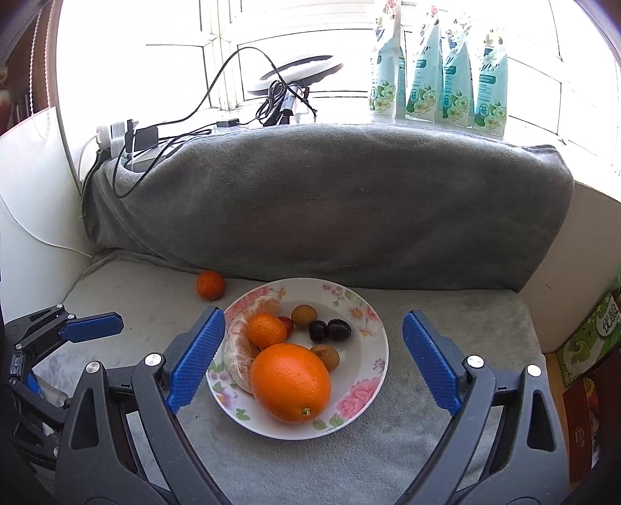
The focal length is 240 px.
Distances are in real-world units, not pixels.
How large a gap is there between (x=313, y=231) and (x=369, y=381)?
0.165 meters

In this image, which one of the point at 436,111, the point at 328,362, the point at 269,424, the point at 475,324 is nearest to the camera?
the point at 269,424

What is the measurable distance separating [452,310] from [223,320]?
26.2cm

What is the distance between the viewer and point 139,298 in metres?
0.304

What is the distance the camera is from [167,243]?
32.1 centimetres

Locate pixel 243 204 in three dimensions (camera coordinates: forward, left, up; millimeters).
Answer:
(242, 71, 43)

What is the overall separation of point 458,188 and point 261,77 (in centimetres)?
54.8

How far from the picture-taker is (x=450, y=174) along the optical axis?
0.188 metres

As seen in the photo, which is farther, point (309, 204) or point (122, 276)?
point (122, 276)

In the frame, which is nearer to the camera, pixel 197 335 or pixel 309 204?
pixel 197 335

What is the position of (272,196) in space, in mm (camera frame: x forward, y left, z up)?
(239, 40, 50)

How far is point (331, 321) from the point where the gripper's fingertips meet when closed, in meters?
0.113

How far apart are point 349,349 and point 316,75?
46.1 centimetres

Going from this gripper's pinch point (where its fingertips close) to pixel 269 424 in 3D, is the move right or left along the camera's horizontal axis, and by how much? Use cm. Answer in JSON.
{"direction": "left", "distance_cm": 3.6}

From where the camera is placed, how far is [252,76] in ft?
2.726

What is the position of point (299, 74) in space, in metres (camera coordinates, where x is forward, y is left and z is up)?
(0.380, 0.024, 0.333)

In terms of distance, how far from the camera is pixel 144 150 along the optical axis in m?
0.305

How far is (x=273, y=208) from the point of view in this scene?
0.249 meters

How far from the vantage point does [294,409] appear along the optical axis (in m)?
0.140

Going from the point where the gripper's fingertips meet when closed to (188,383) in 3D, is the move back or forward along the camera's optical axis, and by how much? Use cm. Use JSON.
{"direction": "back", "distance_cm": 6.2}

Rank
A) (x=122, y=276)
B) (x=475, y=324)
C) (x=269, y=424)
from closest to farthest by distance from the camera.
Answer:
(x=269, y=424) < (x=475, y=324) < (x=122, y=276)

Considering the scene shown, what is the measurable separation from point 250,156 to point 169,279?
0.830ft

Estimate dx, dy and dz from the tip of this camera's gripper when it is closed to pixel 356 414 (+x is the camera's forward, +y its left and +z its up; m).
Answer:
(0.023, -0.034, -0.097)

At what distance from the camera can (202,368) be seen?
8.0 centimetres

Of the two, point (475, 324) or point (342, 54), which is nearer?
point (475, 324)

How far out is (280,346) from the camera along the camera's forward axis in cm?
18.5

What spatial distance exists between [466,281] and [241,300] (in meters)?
0.282
